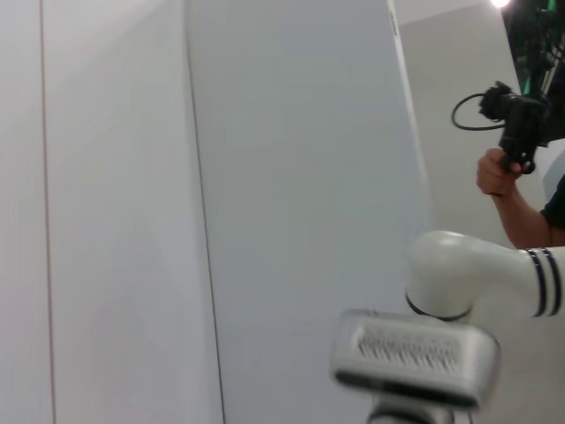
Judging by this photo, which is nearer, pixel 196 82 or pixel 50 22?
pixel 50 22

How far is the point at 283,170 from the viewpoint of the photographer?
949 mm

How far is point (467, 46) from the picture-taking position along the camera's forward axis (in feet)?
6.069

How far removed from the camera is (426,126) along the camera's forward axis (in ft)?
6.101

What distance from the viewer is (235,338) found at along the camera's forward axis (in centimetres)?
93.2

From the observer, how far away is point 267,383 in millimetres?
896

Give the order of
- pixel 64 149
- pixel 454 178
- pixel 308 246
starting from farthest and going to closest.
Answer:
1. pixel 454 178
2. pixel 308 246
3. pixel 64 149

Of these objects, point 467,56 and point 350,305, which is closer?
point 350,305

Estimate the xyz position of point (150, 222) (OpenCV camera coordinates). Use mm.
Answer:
(-190, 12, 811)

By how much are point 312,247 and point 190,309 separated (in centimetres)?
22.5

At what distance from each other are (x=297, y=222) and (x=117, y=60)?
15.06 inches

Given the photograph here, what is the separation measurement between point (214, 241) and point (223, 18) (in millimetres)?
432

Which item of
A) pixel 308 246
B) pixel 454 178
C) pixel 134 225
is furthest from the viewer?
pixel 454 178

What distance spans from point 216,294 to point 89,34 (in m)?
0.472

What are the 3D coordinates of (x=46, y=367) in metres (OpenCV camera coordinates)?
(-0.239, 0.158, 0.563)

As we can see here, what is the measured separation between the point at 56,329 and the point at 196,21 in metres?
0.708

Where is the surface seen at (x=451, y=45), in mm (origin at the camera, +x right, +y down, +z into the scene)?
(603, -583, 1870)

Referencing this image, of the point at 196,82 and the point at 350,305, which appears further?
the point at 196,82

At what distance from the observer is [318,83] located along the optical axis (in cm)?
94.6

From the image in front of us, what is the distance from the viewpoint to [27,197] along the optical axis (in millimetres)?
579

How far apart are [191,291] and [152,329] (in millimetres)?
142

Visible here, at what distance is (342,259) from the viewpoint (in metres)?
0.883

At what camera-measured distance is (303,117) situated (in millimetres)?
949
